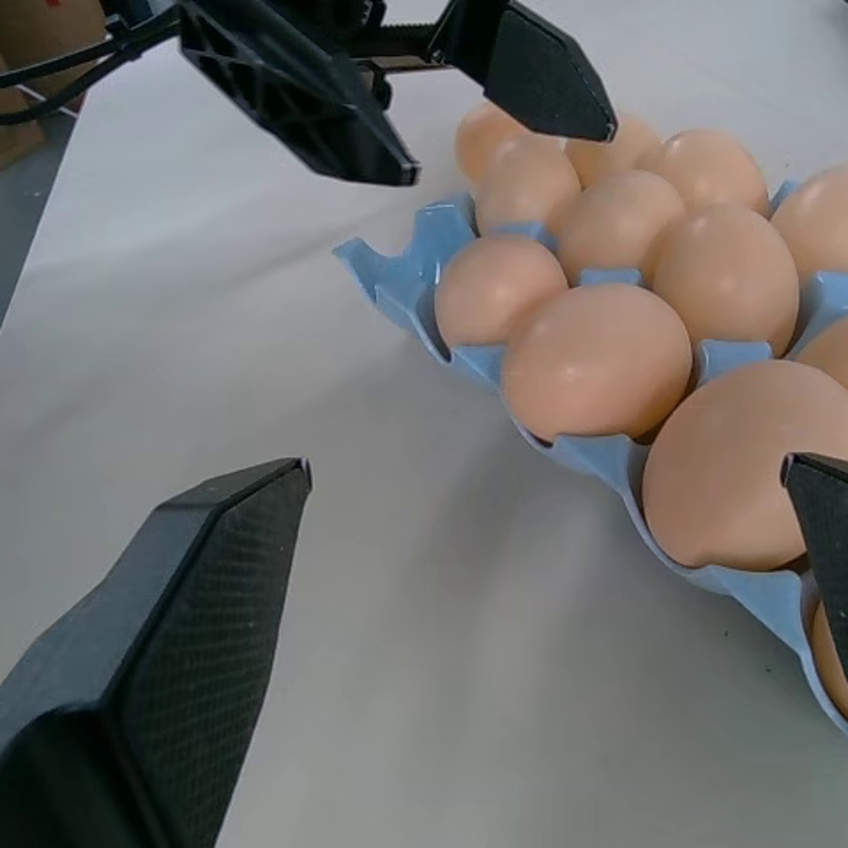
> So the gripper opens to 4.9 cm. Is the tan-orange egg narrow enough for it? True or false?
True
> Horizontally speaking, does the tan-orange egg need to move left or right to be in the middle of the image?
Left
